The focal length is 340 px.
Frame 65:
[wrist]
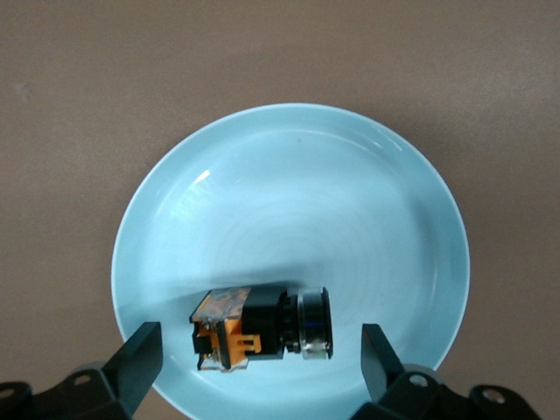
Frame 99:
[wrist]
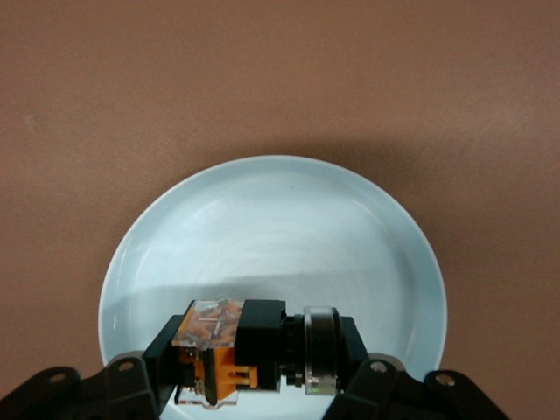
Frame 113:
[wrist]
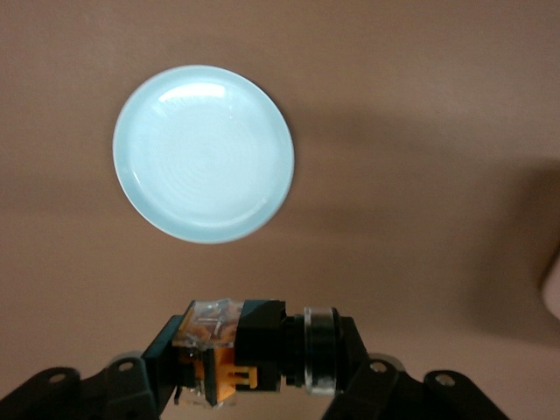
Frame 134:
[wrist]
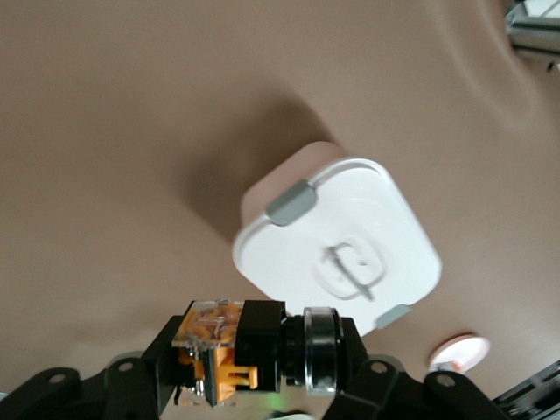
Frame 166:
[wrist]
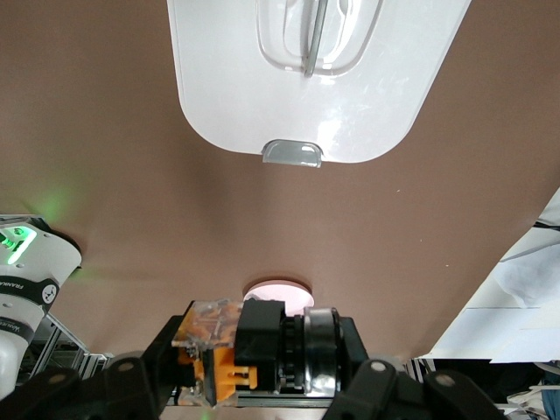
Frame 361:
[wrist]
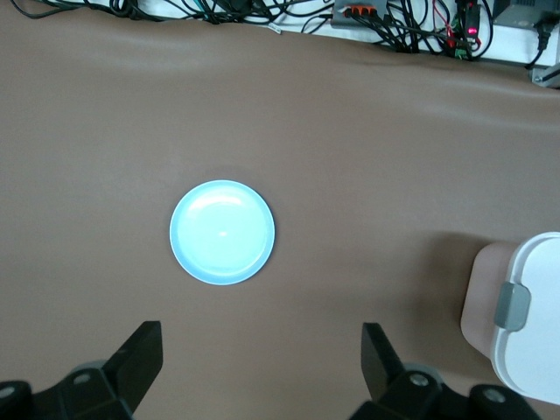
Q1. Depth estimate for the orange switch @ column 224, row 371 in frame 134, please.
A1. Around 12.5 cm

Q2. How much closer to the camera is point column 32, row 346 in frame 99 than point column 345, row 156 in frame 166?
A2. 17.5 cm

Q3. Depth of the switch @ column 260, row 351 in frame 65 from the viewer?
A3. Around 15.8 cm

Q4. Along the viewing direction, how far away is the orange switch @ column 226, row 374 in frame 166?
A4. Around 12.5 cm

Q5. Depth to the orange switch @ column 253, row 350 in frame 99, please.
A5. Around 12.5 cm

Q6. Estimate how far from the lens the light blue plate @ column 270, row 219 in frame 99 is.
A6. Around 18.6 cm

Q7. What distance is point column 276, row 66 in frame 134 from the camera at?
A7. Around 47.8 cm

